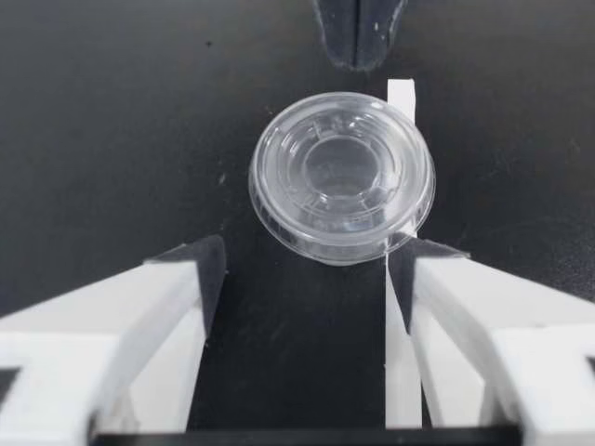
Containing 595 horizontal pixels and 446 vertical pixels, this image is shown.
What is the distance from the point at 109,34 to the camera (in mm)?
199

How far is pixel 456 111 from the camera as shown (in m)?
0.181

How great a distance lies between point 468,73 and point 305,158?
0.203ft

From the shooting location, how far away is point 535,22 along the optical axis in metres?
0.195

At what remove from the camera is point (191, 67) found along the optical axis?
192 mm

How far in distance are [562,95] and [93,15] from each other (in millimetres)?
157

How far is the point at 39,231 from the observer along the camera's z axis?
169 millimetres

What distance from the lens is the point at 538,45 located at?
0.626 feet

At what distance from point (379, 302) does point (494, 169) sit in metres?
0.053

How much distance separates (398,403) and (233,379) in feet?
0.136

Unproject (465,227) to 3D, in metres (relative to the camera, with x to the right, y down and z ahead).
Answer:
(0.041, 0.002, 0.165)

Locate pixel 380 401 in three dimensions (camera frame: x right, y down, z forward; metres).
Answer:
(0.016, 0.045, 0.146)

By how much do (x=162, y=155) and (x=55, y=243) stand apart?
0.039 metres

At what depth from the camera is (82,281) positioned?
0.162 metres

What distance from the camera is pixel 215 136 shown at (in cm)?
18.1

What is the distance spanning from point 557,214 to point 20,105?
6.54 inches

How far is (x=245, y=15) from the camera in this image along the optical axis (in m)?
0.200

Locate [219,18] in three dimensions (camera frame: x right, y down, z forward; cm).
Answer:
(-3.2, -6.8, 20.0)
